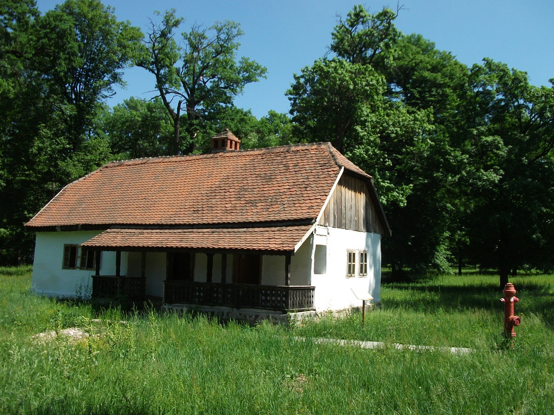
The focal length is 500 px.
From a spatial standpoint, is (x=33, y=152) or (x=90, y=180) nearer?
(x=90, y=180)

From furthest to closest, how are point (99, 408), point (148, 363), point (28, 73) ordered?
point (28, 73) → point (148, 363) → point (99, 408)

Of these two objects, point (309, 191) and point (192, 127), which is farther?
point (192, 127)

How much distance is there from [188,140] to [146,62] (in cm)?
715

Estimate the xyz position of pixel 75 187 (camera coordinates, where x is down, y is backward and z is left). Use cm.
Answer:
(-103, -2590, 1042)

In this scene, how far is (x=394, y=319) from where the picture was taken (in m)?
14.7

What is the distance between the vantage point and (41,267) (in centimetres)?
2310

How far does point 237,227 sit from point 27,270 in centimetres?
2321

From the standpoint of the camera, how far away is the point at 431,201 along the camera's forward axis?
2970 cm

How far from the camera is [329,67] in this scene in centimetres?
2999

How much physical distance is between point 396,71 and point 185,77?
1766 cm

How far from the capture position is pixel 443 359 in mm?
9150

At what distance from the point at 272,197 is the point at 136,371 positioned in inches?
424

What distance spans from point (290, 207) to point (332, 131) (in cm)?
1598

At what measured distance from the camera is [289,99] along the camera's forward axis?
3362cm

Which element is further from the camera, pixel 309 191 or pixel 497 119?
pixel 497 119

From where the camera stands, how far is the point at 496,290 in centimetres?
2653

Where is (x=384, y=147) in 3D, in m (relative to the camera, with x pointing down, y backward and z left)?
(-3.91, -32.21, -6.94)

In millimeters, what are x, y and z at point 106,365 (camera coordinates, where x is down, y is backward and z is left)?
(2724, -8558, 2937)

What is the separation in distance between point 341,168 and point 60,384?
12834 mm

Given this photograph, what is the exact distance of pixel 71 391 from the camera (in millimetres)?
7281

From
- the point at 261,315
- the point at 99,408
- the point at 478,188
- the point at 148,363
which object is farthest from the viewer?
the point at 478,188

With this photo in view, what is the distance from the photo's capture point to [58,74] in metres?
36.6
